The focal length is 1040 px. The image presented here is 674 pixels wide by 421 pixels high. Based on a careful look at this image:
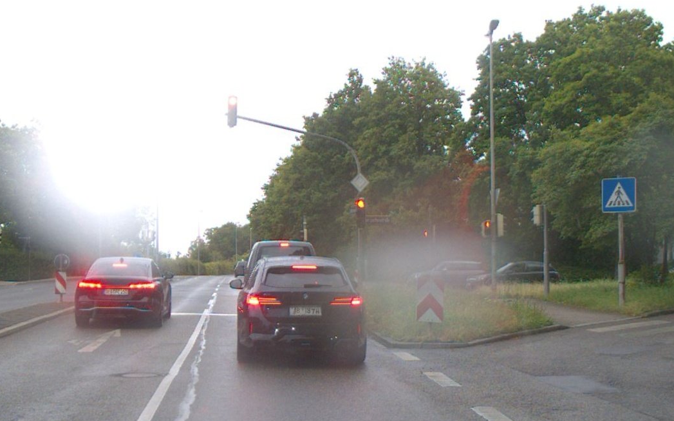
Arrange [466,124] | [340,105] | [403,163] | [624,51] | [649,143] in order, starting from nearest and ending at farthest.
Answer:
[649,143] < [624,51] < [466,124] < [403,163] < [340,105]

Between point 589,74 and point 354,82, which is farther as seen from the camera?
point 354,82

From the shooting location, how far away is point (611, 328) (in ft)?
71.5

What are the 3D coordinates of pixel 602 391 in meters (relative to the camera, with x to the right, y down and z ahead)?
(3.14, 2.04, 12.42)

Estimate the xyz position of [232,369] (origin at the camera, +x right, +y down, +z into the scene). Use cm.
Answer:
(-145, 209, 1418)

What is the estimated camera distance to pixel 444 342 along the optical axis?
59.0 ft

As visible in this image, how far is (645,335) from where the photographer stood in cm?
2009

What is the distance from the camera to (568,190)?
103ft

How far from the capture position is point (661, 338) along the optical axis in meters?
19.3

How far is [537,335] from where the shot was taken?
20661mm

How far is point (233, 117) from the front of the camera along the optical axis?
1182 inches

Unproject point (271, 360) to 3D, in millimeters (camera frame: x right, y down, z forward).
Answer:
(-914, 2017, 14562)

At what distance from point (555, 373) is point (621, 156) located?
15818 millimetres

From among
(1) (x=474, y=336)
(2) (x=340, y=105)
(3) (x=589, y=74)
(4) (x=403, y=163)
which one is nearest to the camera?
(1) (x=474, y=336)

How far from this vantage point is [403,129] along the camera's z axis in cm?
7276

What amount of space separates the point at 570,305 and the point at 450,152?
35690mm

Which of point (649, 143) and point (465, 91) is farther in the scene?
point (465, 91)

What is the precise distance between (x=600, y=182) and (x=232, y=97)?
34.6 ft

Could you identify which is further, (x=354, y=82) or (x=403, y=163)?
(x=354, y=82)

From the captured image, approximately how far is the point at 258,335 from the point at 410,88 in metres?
58.6

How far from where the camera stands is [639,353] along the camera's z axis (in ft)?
55.7

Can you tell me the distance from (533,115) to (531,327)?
38.6 m

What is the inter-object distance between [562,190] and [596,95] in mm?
27990
